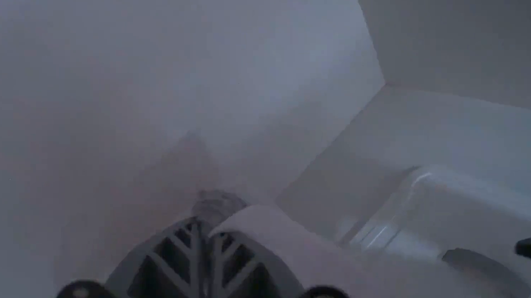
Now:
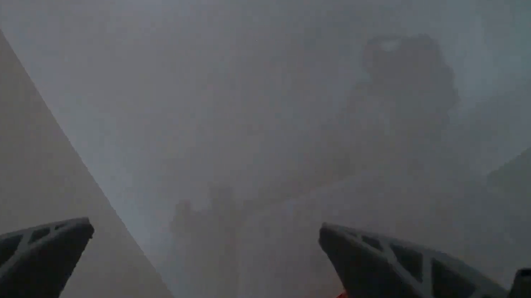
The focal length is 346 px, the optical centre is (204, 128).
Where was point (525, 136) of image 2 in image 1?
[335, 122]
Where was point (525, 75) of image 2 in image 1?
[323, 72]
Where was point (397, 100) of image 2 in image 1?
[208, 128]
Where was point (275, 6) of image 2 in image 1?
[66, 72]
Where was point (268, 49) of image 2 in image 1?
[71, 115]
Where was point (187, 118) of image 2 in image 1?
[5, 203]
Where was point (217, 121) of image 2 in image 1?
[38, 197]
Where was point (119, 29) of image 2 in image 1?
out of view
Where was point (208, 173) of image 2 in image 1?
[46, 247]
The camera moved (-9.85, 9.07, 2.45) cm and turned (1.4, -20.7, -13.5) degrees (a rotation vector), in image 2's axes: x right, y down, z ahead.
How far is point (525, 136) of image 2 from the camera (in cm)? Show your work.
In image 1: (335, 122)
Lens distortion: too large to triangulate
Estimated depth ~ 61.6 cm
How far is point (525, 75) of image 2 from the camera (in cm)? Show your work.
In image 1: (323, 72)
Lens distortion: too large to triangulate
Estimated depth ~ 57.9 cm
